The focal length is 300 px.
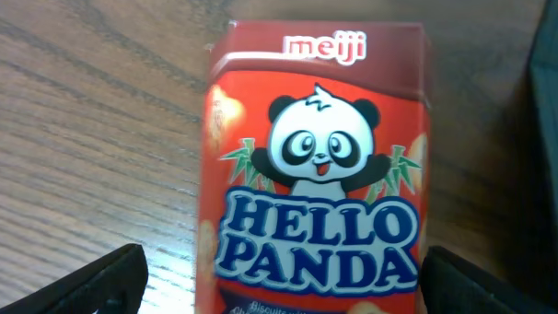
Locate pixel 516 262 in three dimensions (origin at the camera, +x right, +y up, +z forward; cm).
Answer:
(9.9, -4.4, 12.2)

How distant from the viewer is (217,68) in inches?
3.73

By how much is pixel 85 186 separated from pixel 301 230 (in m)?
0.104

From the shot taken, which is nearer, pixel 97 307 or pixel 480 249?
pixel 97 307

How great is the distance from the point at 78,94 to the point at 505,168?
0.190 m

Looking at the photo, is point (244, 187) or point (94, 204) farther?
point (94, 204)

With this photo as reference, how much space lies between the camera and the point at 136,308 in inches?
3.65

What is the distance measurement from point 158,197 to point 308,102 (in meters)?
0.082

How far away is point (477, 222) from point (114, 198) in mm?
156

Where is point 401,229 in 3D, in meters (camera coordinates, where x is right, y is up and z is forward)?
(0.035, -0.021, 0.084)

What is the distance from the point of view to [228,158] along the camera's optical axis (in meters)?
0.091

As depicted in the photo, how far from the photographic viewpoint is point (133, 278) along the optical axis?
8.9 centimetres

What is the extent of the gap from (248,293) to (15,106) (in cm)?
13.8

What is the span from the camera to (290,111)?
0.290 ft

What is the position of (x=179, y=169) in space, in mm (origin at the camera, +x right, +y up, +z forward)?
(-44, -6, 131)

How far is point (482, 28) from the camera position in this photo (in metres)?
0.128

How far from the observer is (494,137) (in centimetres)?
12.6

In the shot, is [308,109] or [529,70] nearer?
[308,109]

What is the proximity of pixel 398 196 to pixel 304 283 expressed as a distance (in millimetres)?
36

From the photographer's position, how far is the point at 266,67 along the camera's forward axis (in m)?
0.090

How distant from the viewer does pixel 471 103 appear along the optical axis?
127 millimetres
